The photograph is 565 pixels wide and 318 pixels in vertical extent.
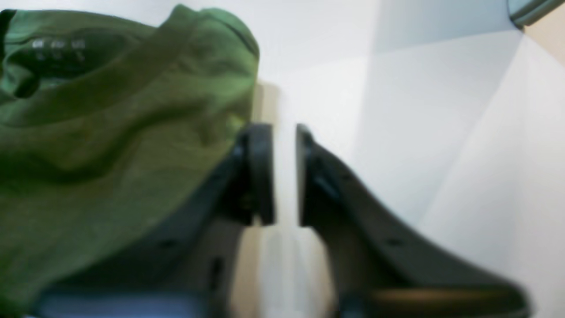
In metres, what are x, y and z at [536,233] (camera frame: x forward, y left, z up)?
(0.217, -0.231, -0.068)

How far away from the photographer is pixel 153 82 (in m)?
0.17

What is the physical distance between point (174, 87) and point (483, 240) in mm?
280

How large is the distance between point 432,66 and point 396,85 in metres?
0.05

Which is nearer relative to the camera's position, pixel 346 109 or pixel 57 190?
pixel 57 190

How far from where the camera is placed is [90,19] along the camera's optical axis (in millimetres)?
167

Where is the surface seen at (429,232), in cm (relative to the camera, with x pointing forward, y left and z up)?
(19.9, -12.1, -6.1)

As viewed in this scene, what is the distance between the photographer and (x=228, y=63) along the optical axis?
0.18 meters

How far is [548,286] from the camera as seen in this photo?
208 mm

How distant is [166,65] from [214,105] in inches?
1.83

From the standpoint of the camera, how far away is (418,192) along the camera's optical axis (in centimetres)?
20.5

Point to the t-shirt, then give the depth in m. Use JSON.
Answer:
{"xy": [110, 133], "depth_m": 0.159}

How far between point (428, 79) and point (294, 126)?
5.62 inches

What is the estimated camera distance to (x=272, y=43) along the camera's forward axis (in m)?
0.21

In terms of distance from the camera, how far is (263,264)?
0.569 ft

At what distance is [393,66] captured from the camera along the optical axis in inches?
8.93

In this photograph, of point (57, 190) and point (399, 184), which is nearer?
point (57, 190)
